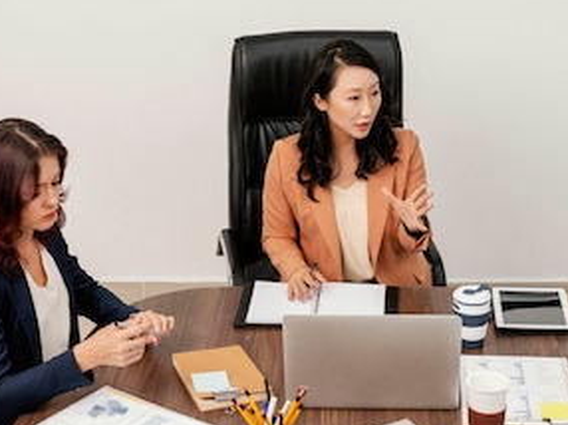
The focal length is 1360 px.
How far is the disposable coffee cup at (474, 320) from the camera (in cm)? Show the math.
Edges: (471, 284), (474, 349)
True size ≈ 14.2 cm
Size in the image = √((474 − 471)² + (349 − 284)²) = 65 px
Distance from the camera = focal length × true size ÷ size in the image = 1360 × 14.2 ÷ 65 = 297.1 cm
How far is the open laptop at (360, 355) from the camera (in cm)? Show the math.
Edges: (283, 361), (460, 361)
True size ≈ 34.6 cm
Size in the image = 460 − 283 = 177 px
Distance from the camera = focal length × true size ÷ size in the image = 1360 × 34.6 ÷ 177 = 265.9 cm
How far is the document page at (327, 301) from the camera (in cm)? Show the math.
Edges: (240, 302), (386, 302)
True size ≈ 34.3 cm
Size in the image = 386 − 240 = 146 px
Distance from the camera = focal length × true size ÷ size in the image = 1360 × 34.3 ÷ 146 = 319.5 cm
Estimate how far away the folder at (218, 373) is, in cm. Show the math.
Edges: (182, 383), (261, 372)
True size ≈ 16.7 cm
Size in the image = √((261 − 182)² + (383 − 372)²) = 80 px
Distance from the camera = focal length × true size ÷ size in the image = 1360 × 16.7 ÷ 80 = 283.9 cm
